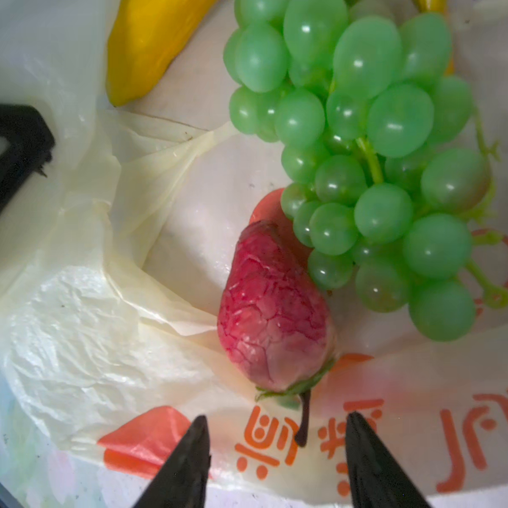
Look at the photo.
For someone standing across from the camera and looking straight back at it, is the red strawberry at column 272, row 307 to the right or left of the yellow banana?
left

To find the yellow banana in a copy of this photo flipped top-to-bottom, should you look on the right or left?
left

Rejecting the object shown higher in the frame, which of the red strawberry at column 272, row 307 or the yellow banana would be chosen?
the red strawberry

